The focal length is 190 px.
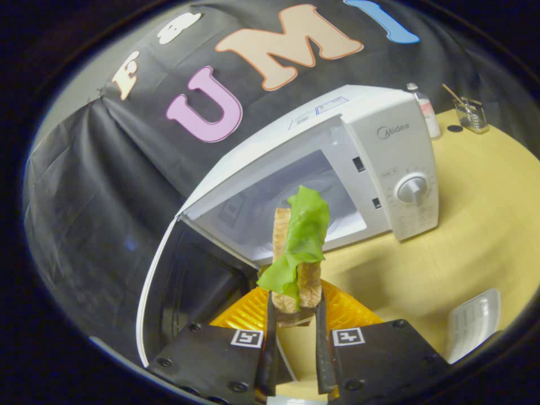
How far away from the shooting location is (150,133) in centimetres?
57.2

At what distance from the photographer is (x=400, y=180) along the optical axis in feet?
0.555

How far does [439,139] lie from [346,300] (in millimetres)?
549

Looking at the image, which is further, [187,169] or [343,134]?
[187,169]

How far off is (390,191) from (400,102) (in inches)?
4.85

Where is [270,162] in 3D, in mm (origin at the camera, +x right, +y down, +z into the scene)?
(0, -51, 202)

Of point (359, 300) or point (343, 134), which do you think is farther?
point (359, 300)

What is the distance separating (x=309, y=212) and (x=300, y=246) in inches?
1.11

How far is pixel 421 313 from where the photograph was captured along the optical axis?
138 millimetres

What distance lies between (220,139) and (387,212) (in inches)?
23.09

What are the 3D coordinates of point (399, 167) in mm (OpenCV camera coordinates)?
(142, -45, 159)

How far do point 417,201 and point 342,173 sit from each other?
112 millimetres

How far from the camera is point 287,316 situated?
9.8cm

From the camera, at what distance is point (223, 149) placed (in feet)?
2.060

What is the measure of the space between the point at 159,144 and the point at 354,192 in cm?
74.3

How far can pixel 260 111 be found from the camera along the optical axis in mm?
531

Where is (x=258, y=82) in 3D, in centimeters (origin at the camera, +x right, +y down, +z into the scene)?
(-5.3, -43.1, 45.3)

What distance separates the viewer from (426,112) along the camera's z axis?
27.2 centimetres

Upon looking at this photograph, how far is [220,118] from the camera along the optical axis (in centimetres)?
55.6

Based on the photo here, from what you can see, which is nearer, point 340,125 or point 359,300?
point 340,125

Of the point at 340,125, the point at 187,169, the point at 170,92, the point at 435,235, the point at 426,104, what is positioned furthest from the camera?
the point at 187,169

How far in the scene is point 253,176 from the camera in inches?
8.55

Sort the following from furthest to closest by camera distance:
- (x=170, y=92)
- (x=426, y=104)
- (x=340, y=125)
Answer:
(x=170, y=92) → (x=426, y=104) → (x=340, y=125)
